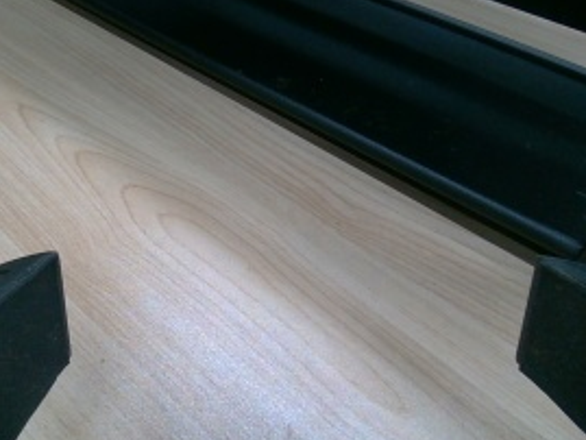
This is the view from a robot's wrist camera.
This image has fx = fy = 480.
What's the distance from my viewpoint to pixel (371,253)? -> 229 mm
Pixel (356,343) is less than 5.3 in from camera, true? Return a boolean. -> False
